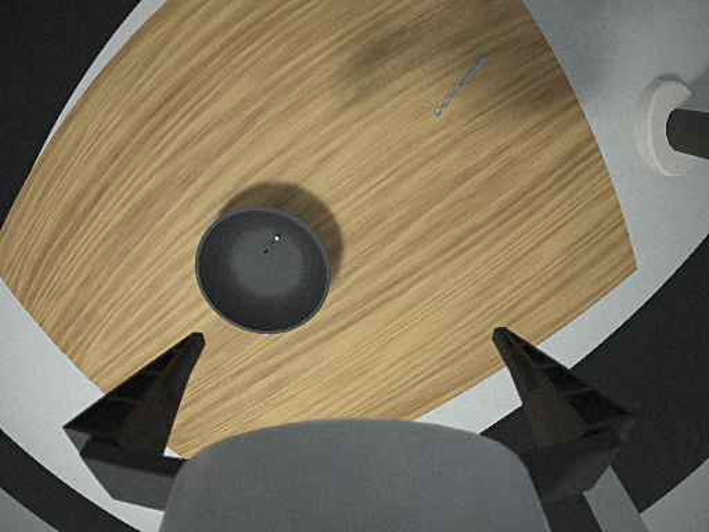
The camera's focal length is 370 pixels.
- Checking: how far is the spot at column 568, row 254 from the bowl near column 261, row 276?
- Roughly 26.4 centimeters.
- Checking: how far is the spot at column 137, row 353 from the spot at column 640, row 39?
- Roughly 55.8 centimeters.
- Checking: how far is the spot at column 328, row 376 from the spot at column 528, row 189?
- Roughly 23.7 centimeters.
- Checking: how far is the spot at column 313, row 337 from the spot at column 503, row 132?
- Roughly 22.7 centimeters.
- What's the depth of the bowl near column 261, row 276 in this frame?
- Estimated at 28.2 centimeters.
- How far into the scene is the spot at column 503, row 132, counting from the camera?
- 24.8 centimeters, roughly.
